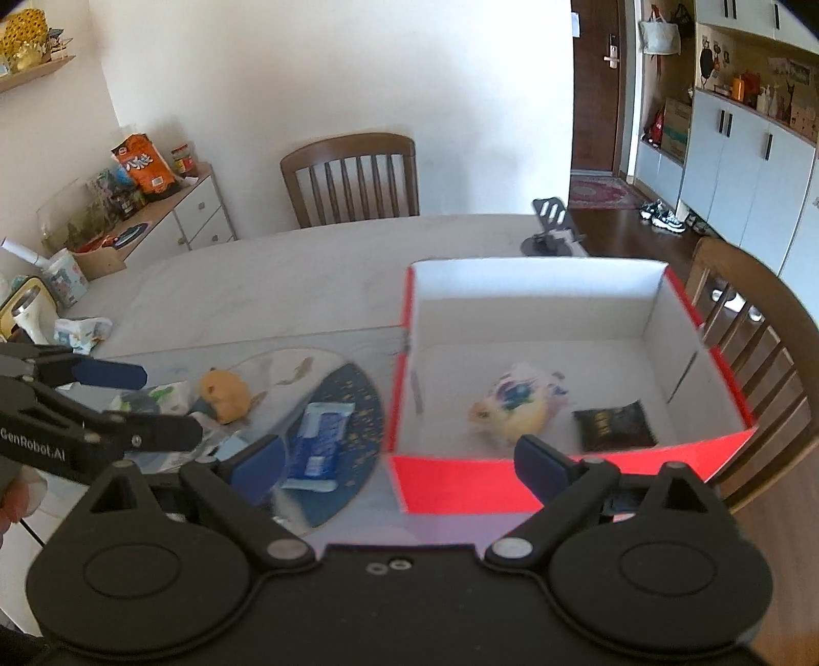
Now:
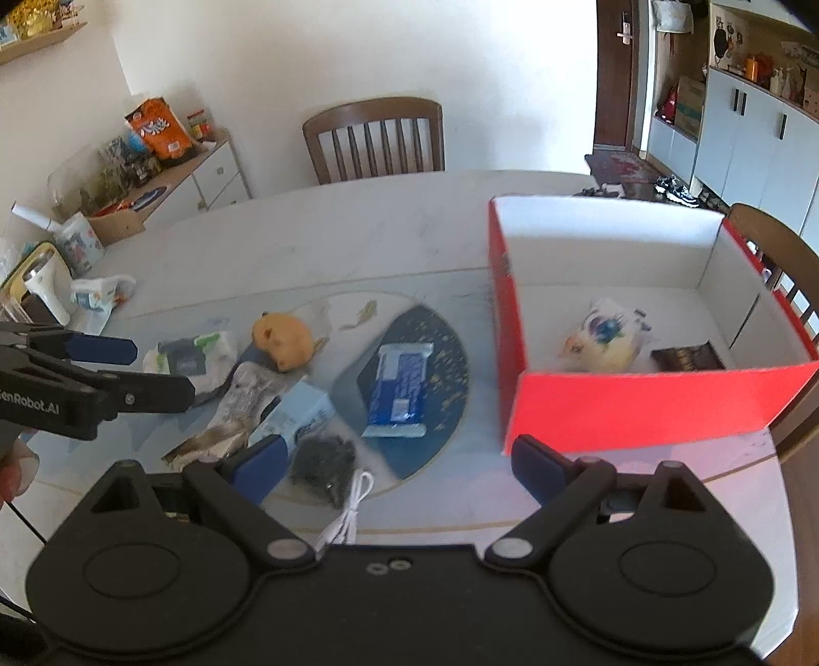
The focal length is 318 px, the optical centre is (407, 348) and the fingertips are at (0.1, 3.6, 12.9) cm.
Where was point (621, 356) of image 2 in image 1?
[529, 421]
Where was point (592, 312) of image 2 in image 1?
[504, 377]
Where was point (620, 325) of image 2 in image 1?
[531, 389]
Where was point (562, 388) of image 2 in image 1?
[427, 470]
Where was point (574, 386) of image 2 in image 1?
[440, 468]
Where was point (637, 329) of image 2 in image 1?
[550, 393]
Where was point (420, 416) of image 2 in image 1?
[334, 472]
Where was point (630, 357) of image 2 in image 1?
[542, 421]
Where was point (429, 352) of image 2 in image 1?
[350, 411]
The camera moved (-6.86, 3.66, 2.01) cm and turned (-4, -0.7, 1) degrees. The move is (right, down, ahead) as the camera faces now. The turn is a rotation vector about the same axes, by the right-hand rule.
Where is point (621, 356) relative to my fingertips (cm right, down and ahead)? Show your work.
In image 1: (529, 421)
Lens distortion: too large to triangulate
Depth by eye ≈ 21.3 cm
Right of the camera ≈ 17.2 cm
Down from the camera ≈ 0.7 cm
From the fingertips = (right, down, depth) − fingertips = (17.2, 0.7, 21.3) − (0.1, 3.6, 12.9) = (17.1, -2.9, 8.4) cm
Would the fingertips close on that exact spot? no
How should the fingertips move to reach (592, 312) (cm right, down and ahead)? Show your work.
In image 1: (504, 377)
Lens distortion: too large to triangulate
Depth by eye ≈ 23.7 cm
Right of the camera ≈ 15.8 cm
Down from the camera ≈ -3.0 cm
From the fingertips = (right, down, depth) − fingertips = (15.8, -3.0, 23.7) − (0.1, 3.6, 12.9) = (15.7, -6.6, 10.8) cm
Would the fingertips close on that exact spot? no
